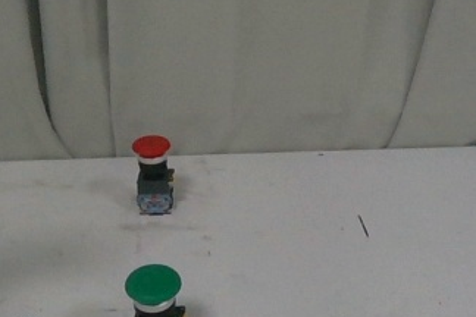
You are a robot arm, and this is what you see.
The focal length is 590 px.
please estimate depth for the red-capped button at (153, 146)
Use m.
The range from the camera to the red-capped button at (153, 146) is 0.583 m.
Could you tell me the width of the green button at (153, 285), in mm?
The estimated width of the green button at (153, 285) is 37 mm.
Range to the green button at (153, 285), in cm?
The distance from the camera to the green button at (153, 285) is 40.0 cm.
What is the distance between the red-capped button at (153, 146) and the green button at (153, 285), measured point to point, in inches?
The actual distance between the red-capped button at (153, 146) and the green button at (153, 285) is close to 8.4 in.
